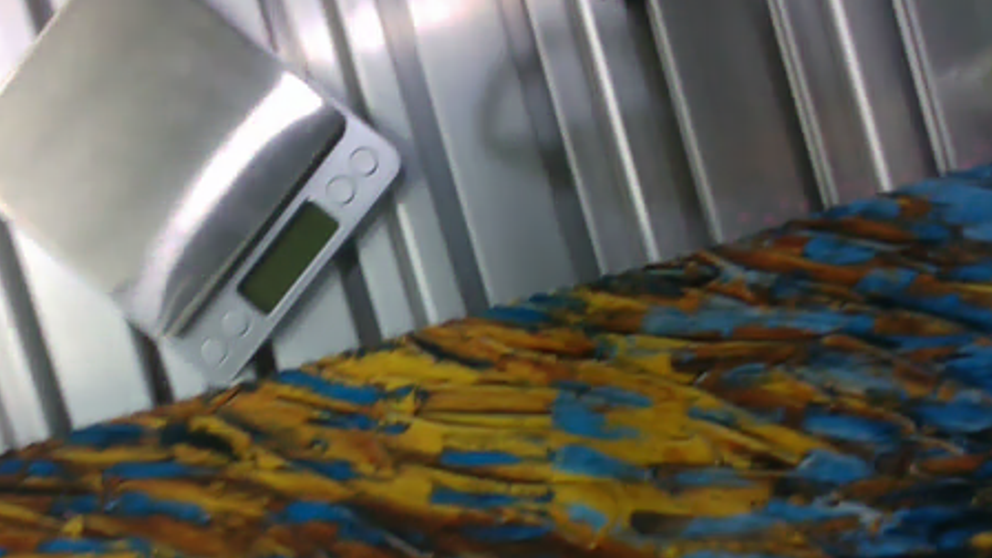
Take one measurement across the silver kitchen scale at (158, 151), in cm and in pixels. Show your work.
Physical span ≈ 12.3 cm
Opposite edges: (31, 51), (316, 276)
Span in pixels = √((316 - 31)² + (276 - 51)²) = 363 px
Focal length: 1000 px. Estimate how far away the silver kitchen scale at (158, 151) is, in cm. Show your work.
Depth = focal length × physical span / span in pixels = 1000 × 12.3 / 363 = 33.9 cm
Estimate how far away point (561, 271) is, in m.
0.347
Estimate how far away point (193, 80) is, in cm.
33.7
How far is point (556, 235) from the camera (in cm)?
34.6
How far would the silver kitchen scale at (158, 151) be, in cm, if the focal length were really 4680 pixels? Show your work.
Depth = focal length × physical span / span in pixels = 4680 × 12.3 / 363 = 158.6 cm
